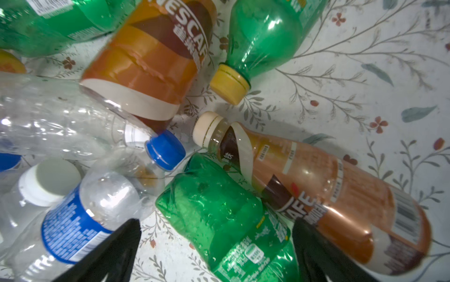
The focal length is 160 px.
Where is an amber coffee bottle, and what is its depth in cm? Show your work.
Location: (328, 195)
Edges: (291, 220), (332, 155)
Apparent size = sqrt((332 - 291)^2 + (220 - 155)^2) = 77 px
Physical size: about 5.2 cm
Distance from the camera = focal length * physical size / apparent size = 160 * 5.2 / 77 = 10.8 cm
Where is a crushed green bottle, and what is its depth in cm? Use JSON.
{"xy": [219, 207], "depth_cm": 12.2}
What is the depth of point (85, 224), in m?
0.11
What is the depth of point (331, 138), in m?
0.15
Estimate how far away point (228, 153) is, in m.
0.13
